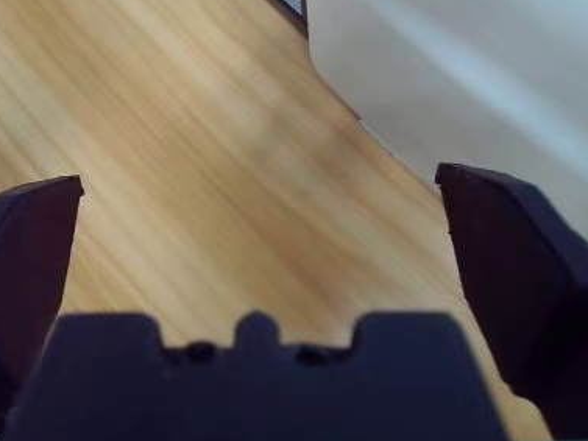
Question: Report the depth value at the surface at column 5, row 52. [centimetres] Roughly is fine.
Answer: Maybe 31 centimetres.

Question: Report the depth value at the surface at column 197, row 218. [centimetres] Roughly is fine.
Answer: Maybe 30 centimetres.

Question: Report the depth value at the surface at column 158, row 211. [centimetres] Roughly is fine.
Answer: Maybe 30 centimetres.

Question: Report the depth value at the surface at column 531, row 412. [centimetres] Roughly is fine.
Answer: Maybe 27 centimetres.

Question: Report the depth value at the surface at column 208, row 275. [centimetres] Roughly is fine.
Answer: Maybe 29 centimetres.

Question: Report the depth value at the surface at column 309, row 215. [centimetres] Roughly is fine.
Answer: Maybe 29 centimetres.

